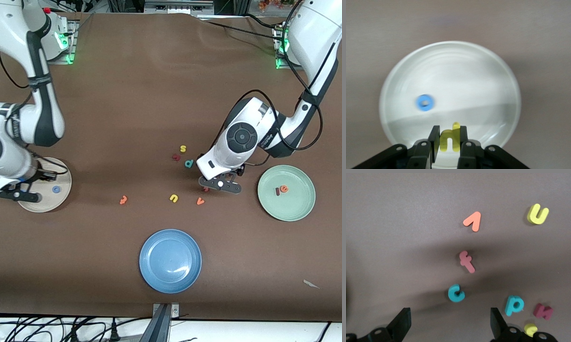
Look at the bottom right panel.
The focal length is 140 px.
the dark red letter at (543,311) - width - 2 centimeters
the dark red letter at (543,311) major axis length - 3 centimeters
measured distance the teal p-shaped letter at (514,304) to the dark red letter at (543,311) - 5 centimeters
